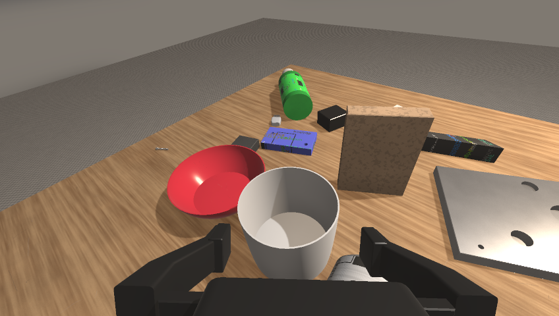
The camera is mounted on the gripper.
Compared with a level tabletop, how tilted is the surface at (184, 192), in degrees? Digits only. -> 54
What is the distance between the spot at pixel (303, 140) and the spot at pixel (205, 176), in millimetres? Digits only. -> 165
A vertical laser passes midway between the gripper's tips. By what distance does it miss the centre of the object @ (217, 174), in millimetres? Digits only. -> 166
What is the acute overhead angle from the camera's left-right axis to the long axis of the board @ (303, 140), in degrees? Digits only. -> 18
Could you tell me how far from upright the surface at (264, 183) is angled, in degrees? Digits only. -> 0
